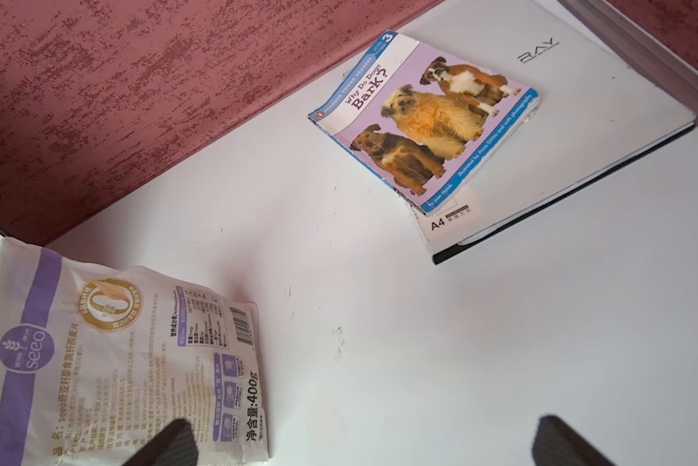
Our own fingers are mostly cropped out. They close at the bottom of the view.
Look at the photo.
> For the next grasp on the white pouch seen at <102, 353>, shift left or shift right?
left
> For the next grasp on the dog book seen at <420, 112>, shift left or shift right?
right
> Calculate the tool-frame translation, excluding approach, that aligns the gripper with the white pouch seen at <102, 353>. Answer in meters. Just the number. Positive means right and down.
(-0.186, 0.097)
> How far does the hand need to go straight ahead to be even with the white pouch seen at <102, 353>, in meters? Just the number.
0.130
